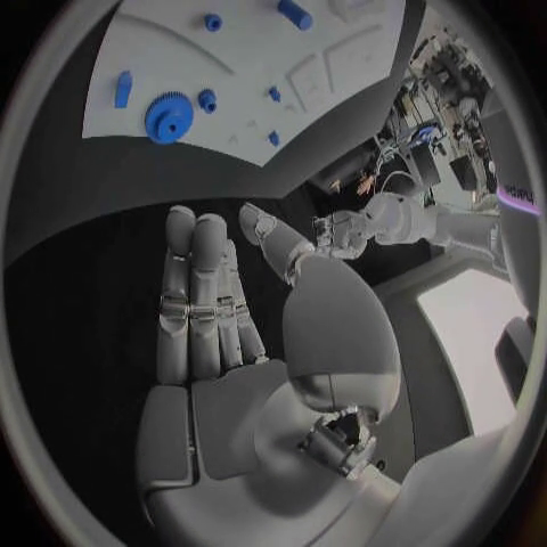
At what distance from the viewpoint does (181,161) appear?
0.713ft

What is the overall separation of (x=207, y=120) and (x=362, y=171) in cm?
200.3

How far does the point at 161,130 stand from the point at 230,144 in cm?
14.9

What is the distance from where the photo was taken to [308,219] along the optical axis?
6.735ft

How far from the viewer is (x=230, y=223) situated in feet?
2.719

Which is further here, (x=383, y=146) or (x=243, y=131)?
(x=383, y=146)

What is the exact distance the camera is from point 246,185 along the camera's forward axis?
0.465 meters

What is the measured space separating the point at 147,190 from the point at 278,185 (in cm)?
50.3

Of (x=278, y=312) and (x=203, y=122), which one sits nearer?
(x=203, y=122)

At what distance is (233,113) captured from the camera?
182 millimetres

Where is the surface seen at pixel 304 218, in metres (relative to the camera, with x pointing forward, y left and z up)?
(1.950, -0.468, 0.576)

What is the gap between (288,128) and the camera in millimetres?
281

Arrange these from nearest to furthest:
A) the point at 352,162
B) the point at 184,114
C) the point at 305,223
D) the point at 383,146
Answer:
the point at 184,114 < the point at 383,146 < the point at 352,162 < the point at 305,223

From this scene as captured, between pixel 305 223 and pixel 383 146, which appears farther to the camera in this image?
pixel 305 223

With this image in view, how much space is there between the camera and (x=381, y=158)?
927 mm

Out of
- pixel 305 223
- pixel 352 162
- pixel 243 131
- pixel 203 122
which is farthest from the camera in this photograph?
pixel 305 223

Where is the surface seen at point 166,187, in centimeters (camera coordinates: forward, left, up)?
(25.2, 20.7, 13.8)

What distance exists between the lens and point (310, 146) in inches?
16.18

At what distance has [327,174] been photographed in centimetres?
128.3

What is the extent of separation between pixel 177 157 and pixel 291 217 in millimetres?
1455

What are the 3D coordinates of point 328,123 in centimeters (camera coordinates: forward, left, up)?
(32.4, -16.1, 32.4)

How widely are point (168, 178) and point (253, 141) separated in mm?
179

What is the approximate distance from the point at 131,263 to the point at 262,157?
46.6cm
